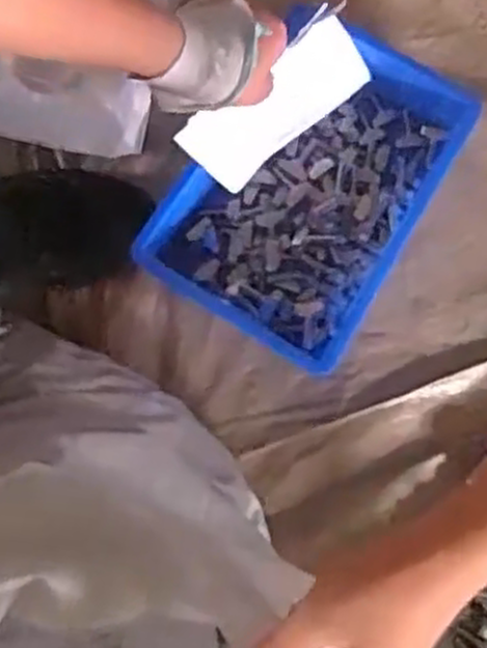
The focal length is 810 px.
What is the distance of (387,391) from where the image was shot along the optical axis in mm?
654

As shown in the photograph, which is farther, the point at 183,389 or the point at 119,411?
the point at 183,389

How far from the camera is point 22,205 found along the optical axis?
670mm

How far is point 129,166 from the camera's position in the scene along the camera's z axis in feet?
2.207

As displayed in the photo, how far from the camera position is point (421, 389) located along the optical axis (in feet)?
2.136

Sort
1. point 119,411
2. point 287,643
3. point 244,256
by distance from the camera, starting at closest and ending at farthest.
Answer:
point 287,643
point 119,411
point 244,256

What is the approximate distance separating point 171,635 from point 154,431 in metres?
0.124

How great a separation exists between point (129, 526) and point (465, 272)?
35.7cm

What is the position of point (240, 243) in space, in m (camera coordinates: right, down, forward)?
(-0.002, -0.066, 0.659)

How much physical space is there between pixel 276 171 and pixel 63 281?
0.194 meters

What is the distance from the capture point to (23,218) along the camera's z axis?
0.672 metres

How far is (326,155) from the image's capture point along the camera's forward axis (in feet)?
2.160

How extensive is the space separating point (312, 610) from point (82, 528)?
12.8 centimetres

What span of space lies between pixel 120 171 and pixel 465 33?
0.328 m

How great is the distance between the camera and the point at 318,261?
2.104 ft

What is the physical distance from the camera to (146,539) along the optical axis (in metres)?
0.448

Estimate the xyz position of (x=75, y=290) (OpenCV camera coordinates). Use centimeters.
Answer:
(-13.5, -3.0, 67.9)

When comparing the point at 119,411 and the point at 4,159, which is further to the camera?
the point at 4,159

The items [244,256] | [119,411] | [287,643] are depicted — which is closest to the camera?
[287,643]

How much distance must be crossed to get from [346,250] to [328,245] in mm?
15

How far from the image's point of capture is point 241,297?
2.129 feet

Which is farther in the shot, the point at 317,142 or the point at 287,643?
the point at 317,142

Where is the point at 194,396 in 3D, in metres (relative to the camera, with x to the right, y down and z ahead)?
(-0.037, 0.054, 0.671)
